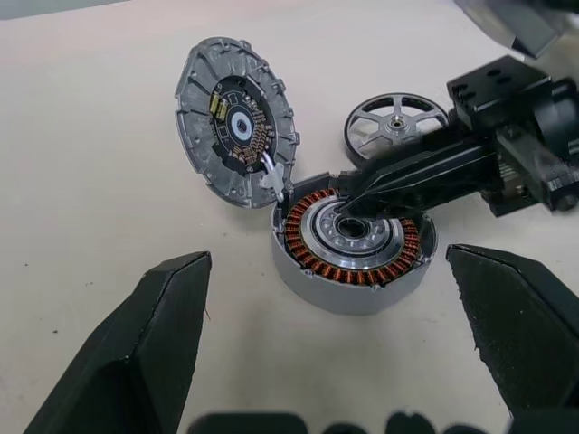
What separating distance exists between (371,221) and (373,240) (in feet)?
0.034

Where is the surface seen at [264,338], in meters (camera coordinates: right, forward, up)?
(-0.012, 0.168, -0.056)

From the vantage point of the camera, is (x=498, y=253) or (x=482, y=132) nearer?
(x=498, y=253)

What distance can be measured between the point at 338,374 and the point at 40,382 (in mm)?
129

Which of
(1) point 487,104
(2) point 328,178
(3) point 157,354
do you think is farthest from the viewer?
(2) point 328,178

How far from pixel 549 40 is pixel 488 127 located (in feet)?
0.117

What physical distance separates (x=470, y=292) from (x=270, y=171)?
0.117 metres

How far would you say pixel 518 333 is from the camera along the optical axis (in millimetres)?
74

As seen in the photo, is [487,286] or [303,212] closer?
[487,286]

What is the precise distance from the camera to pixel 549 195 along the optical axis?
116mm

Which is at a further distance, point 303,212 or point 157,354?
point 303,212

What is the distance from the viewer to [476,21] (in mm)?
134

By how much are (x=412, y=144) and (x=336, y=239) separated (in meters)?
0.059

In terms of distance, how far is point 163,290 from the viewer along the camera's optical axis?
0.240 ft

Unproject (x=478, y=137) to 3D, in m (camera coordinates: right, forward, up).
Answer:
(0.078, 0.147, 0.034)

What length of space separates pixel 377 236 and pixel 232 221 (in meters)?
0.091

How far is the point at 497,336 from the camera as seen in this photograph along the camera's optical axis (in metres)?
0.082

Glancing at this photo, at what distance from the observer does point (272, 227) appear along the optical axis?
186 mm

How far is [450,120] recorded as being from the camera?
0.549 ft

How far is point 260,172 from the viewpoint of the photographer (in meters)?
0.183

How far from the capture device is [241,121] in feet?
0.585

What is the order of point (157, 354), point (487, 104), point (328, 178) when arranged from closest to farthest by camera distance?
point (157, 354)
point (487, 104)
point (328, 178)

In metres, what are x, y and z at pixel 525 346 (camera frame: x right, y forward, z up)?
(0.048, 0.072, -0.026)
